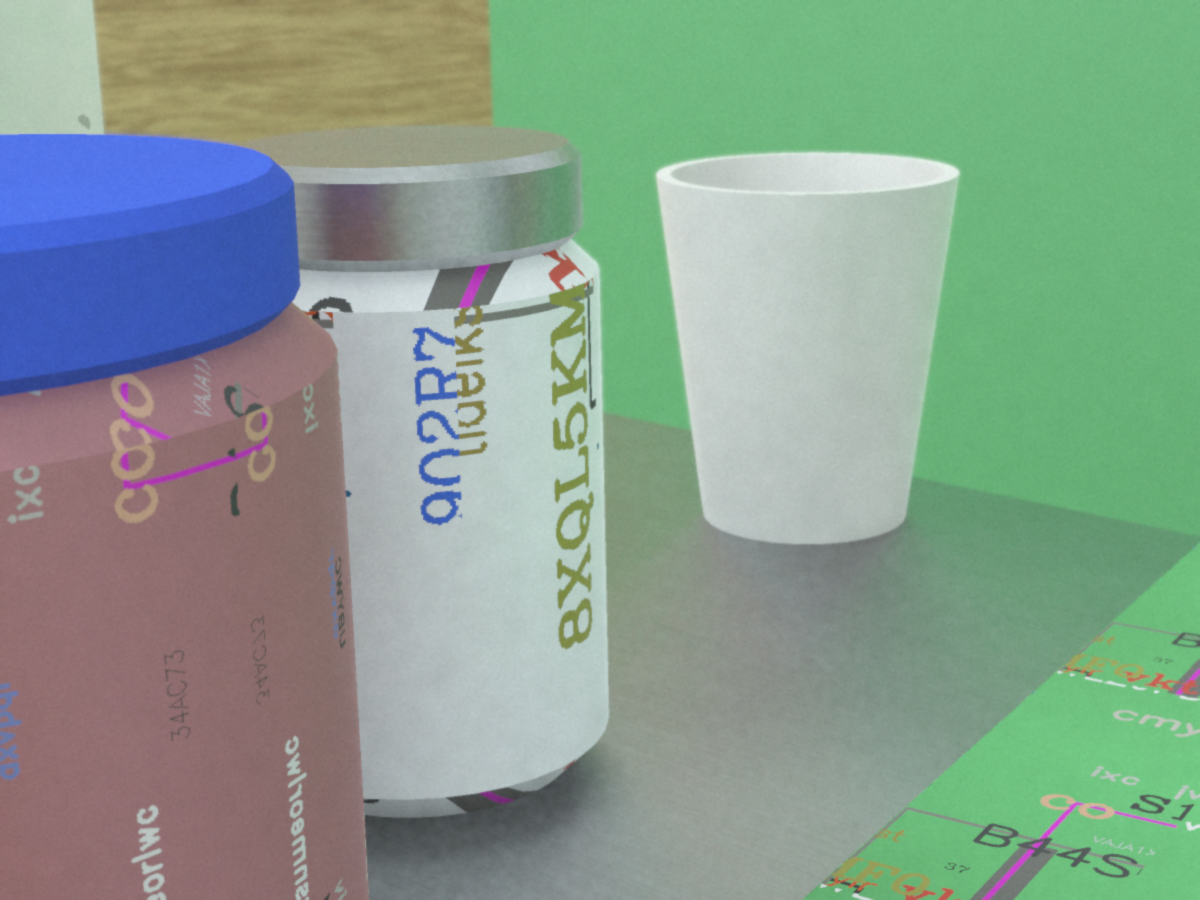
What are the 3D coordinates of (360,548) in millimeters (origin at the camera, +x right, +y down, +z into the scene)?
(-35, 15, 293)

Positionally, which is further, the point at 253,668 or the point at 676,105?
the point at 676,105

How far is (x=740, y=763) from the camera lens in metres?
0.327

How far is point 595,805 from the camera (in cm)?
31.4

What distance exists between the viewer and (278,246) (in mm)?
197

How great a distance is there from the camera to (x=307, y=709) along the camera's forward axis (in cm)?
20.1

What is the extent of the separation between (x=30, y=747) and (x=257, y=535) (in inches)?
1.14

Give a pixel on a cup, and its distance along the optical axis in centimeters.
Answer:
(806,333), 41.7 centimeters

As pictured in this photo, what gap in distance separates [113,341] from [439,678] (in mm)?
131

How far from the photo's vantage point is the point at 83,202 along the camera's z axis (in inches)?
7.19

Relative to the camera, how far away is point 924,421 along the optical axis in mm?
899

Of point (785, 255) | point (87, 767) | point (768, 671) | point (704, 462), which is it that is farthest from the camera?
point (704, 462)

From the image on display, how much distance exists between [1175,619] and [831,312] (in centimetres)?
10.5

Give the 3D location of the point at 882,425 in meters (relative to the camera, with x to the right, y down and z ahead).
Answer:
(0.061, -0.005, 0.430)

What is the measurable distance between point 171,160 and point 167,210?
0.105 ft

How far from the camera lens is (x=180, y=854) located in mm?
188

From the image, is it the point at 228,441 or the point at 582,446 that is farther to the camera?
the point at 582,446

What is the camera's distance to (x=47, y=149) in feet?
0.730
